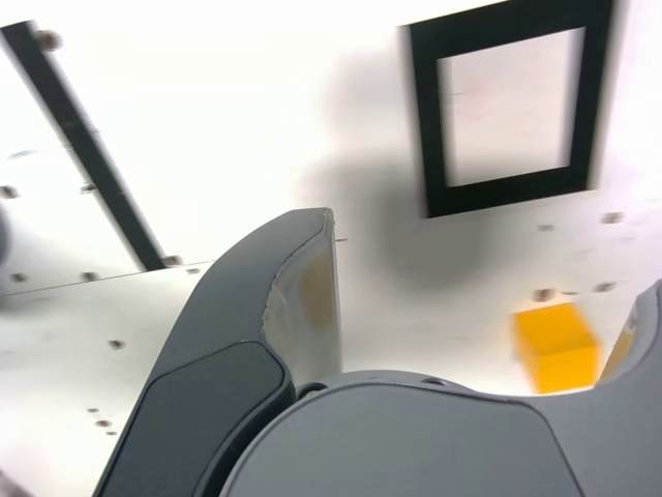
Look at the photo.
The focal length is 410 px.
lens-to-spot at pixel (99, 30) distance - 19 centimetres.
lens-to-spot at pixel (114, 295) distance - 29 centimetres.
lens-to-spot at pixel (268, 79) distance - 20 centimetres.
